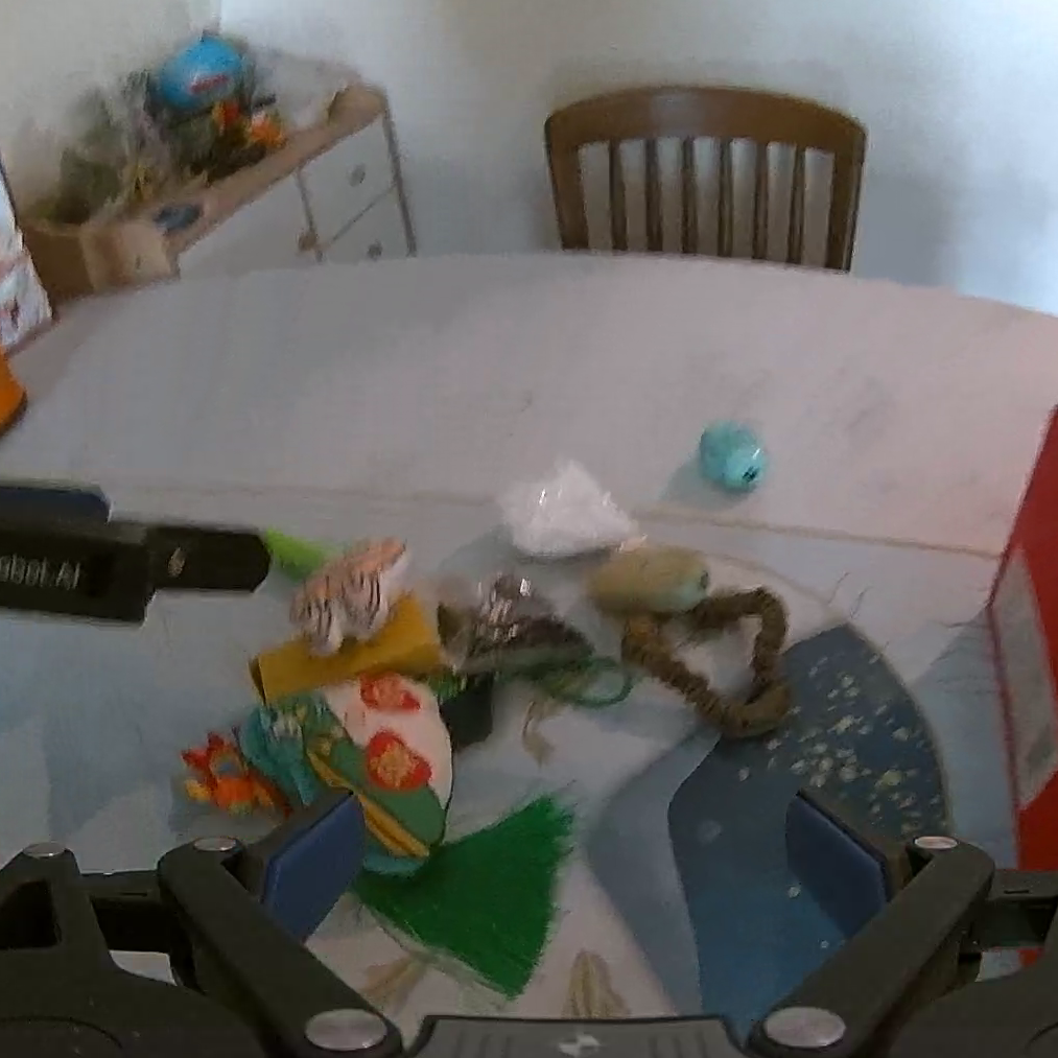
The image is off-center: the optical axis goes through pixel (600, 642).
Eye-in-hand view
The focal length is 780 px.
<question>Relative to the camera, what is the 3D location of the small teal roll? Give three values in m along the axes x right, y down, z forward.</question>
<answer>[0.074, -0.076, 0.365]</answer>
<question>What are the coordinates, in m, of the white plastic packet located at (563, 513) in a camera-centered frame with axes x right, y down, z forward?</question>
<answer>[-0.006, -0.045, 0.346]</answer>
